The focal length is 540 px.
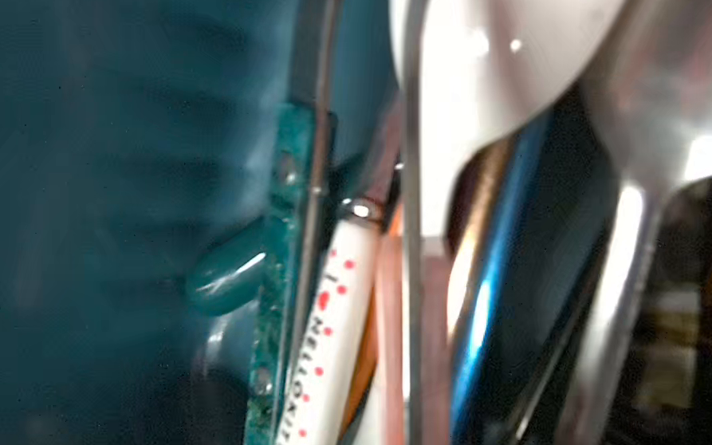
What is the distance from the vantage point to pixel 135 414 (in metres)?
0.152

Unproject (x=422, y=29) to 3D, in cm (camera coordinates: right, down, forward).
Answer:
(0.9, -2.4, 7.2)

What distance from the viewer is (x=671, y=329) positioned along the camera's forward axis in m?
0.069

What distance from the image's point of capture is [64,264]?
126 mm

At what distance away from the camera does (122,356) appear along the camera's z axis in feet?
0.482

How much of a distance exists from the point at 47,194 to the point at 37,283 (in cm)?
2.0

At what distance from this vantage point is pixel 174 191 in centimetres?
13.8

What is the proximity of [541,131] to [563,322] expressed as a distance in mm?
32

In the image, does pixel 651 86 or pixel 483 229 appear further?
pixel 483 229

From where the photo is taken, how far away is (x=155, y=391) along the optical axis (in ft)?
0.514

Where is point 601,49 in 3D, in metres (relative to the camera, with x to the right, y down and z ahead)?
(0.031, -0.020, 0.065)

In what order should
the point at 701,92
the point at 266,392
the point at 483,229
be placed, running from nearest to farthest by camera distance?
the point at 701,92, the point at 483,229, the point at 266,392

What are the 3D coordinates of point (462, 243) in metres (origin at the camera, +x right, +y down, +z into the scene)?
(0.018, 0.003, 0.089)

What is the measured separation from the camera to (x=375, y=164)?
0.110 m

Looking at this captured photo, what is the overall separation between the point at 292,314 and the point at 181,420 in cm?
6.8

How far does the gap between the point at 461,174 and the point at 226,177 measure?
0.263ft

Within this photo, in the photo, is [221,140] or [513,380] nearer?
[513,380]

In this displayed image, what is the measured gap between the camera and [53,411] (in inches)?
5.37

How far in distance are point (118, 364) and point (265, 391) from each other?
4.7 centimetres

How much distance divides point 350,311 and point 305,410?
0.022m

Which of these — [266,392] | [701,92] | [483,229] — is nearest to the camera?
[701,92]

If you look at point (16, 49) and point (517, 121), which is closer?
point (517, 121)

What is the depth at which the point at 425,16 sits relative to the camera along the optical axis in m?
0.072
